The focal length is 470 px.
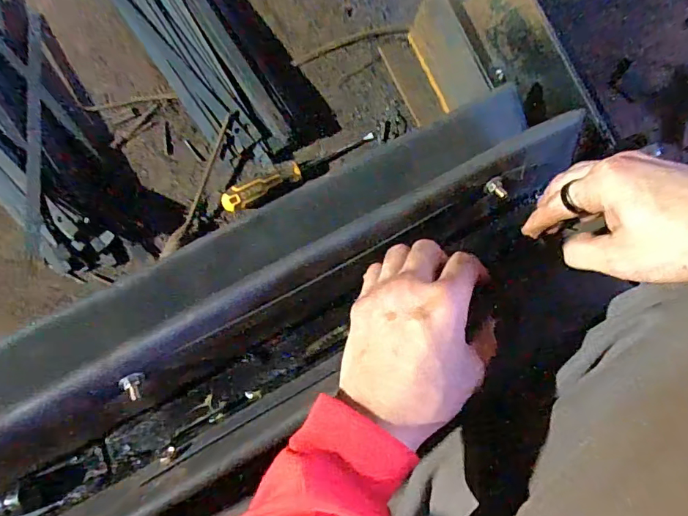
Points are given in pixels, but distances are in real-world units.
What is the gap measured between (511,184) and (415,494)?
0.927 ft

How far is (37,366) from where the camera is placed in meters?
0.33

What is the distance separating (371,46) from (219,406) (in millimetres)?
534

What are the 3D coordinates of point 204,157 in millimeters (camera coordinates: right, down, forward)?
(-183, -131, 617)

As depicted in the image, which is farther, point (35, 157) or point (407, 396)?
point (35, 157)

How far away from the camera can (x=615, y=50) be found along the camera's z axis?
710 millimetres

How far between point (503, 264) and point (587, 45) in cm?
52.6

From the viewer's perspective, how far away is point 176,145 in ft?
2.02

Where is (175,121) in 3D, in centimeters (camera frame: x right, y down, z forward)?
(-22.2, -18.0, 62.0)

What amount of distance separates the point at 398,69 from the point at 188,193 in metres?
0.34

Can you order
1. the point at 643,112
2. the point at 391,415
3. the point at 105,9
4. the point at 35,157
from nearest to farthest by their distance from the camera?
the point at 391,415, the point at 35,157, the point at 105,9, the point at 643,112

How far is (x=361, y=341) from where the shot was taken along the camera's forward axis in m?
0.28

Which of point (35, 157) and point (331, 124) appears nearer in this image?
point (35, 157)

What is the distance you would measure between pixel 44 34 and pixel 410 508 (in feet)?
2.30

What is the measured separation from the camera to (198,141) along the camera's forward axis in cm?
61.9

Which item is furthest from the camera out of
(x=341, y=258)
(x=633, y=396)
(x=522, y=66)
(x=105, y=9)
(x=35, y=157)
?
(x=105, y=9)

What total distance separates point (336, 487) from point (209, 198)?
0.46m

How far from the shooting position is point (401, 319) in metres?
0.26

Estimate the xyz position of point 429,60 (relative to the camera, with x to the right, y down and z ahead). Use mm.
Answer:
(118, -272, 650)

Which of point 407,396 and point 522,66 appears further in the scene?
point 522,66

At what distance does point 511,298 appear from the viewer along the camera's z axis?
391 mm

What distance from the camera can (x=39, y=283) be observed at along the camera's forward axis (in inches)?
22.58

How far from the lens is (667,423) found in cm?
25.9
